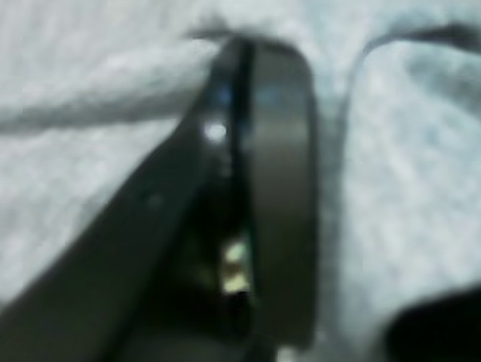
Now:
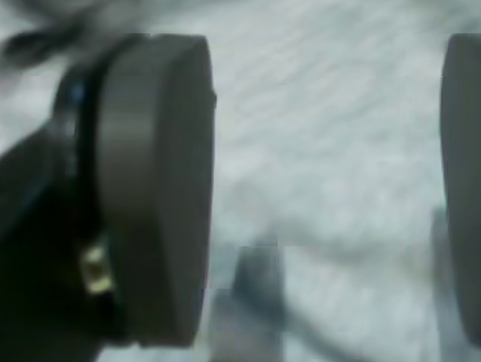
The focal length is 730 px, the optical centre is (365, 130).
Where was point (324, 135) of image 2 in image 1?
out of view
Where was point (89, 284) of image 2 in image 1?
on the gripper
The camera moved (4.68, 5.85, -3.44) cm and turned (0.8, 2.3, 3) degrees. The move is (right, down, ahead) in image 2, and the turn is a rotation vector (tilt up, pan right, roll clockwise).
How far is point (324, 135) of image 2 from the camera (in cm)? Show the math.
In image 1: out of view, so can't triangulate
Depth: about 17.5 cm
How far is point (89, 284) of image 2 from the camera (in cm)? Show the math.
In image 1: it moves with the camera, so can't triangulate
Depth: about 8.9 cm
